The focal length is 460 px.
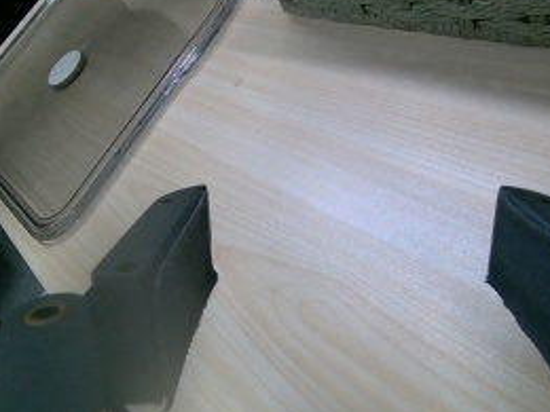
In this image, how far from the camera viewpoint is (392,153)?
0.174m

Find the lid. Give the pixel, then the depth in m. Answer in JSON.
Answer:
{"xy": [125, 51], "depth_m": 0.340}

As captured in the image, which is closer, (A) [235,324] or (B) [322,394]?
(B) [322,394]

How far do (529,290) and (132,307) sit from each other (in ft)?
0.230

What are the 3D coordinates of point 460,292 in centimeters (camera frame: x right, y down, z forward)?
(5.7, 2.7, 13.8)

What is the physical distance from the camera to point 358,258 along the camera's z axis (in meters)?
0.163

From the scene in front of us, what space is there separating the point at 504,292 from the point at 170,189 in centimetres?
18.0

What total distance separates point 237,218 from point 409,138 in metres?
0.081

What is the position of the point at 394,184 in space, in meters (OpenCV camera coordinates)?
(0.045, -0.008, 0.168)

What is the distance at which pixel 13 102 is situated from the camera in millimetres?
410

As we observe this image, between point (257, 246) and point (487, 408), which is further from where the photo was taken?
point (257, 246)

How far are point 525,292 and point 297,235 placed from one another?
10.5cm

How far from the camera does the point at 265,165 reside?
20.9 cm

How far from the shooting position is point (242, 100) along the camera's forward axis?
24.1 centimetres

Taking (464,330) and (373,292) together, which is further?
(373,292)

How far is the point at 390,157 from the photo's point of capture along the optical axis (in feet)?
0.571

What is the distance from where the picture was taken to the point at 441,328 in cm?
13.7

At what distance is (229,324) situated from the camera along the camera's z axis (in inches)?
7.18
